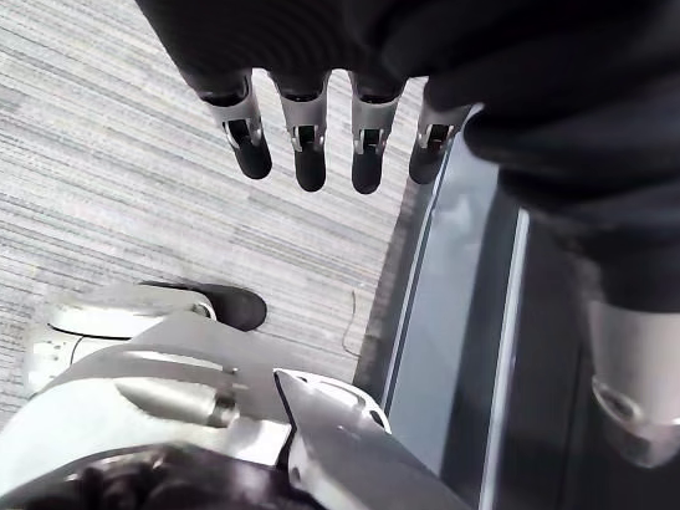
(1) what depth is point (588, 409) at
(a) 7 centimetres (b) 56 centimetres (c) 28 centimetres (d) 14 centimetres
Solution: b
(2) Calculate the distance from point (657, 192) to point (439, 457).
(a) 27 centimetres (b) 52 centimetres
Solution: b
(3) How far from point (86, 240) is point (491, 95)?
(a) 59 centimetres (b) 106 centimetres
Solution: a
(4) Estimate the camera's range to point (657, 192).
(a) 5 centimetres (b) 9 centimetres
Solution: a
